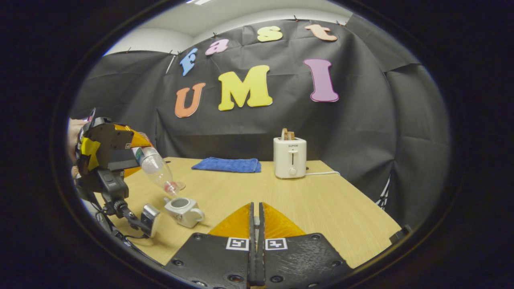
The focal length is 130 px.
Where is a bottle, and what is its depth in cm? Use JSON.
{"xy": [158, 175], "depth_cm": 19.1}
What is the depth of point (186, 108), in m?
0.86
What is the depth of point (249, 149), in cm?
74.7
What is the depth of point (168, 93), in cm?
90.6
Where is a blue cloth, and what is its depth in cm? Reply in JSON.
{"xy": [211, 163], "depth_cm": 63.3}
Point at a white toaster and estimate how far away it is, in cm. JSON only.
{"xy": [290, 149], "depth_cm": 45.1}
